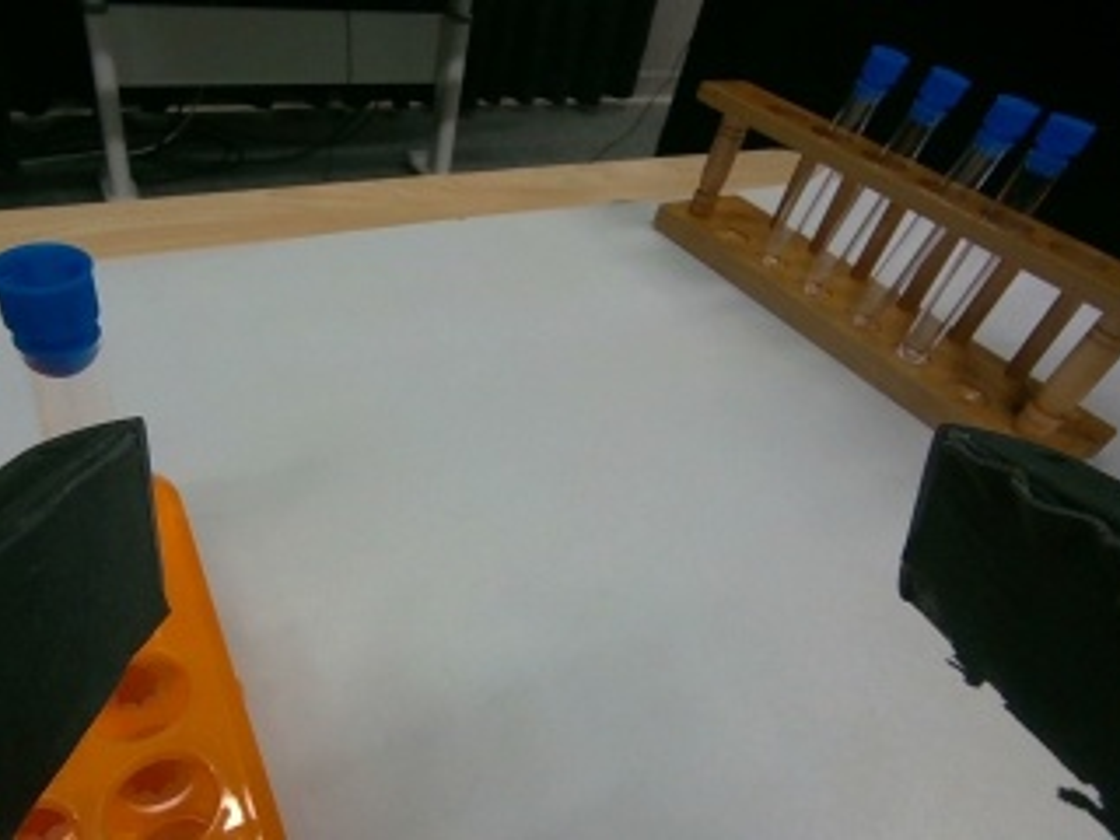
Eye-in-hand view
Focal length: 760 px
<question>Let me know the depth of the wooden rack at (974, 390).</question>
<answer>34.6 cm.</answer>
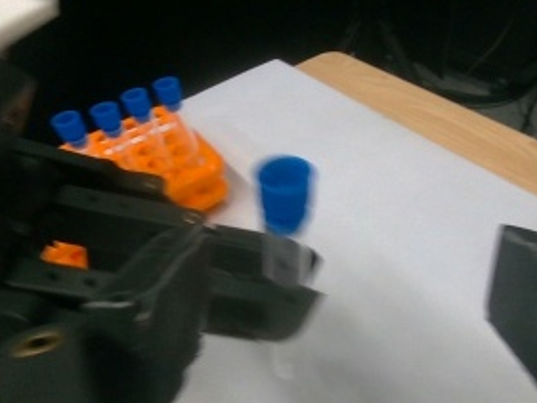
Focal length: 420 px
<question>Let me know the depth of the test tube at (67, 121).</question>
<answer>26.4 cm.</answer>
